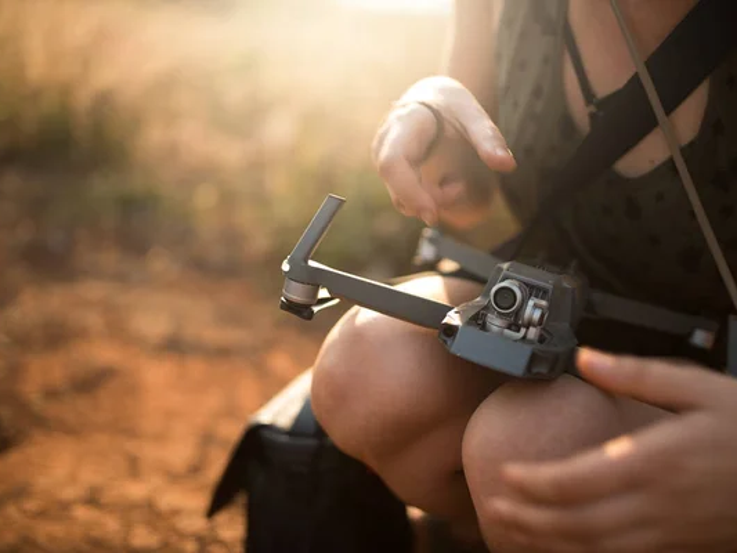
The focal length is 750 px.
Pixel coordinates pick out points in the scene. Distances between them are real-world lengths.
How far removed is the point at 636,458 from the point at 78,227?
2.19m

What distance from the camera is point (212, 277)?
2.28m

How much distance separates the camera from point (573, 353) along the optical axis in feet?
2.13

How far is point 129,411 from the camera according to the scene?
5.17 ft

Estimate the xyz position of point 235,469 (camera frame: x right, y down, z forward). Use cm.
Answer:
(-19, 27, 106)

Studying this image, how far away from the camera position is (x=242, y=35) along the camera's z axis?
478 cm

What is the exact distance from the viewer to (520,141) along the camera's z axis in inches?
36.5

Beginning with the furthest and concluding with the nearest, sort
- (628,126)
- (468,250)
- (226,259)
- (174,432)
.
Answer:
1. (226,259)
2. (174,432)
3. (468,250)
4. (628,126)

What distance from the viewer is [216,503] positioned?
1.07 meters

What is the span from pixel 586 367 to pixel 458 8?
2.09 feet

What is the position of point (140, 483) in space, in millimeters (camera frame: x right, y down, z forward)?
(-411, 372, 1355)

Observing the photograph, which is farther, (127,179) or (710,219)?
(127,179)

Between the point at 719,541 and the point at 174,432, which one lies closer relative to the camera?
the point at 719,541

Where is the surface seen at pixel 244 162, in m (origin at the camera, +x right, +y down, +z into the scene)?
(-0.50, -0.46, 3.03)

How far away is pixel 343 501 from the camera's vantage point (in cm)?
101

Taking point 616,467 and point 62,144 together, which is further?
point 62,144

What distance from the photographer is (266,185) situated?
273cm

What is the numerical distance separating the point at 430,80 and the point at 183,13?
5.53 meters

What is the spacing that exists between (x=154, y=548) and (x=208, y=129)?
8.25 ft

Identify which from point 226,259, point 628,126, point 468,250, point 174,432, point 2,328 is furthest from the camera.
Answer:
point 226,259

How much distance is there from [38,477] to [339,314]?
0.92m

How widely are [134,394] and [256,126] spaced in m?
2.03

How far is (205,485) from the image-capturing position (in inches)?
54.4
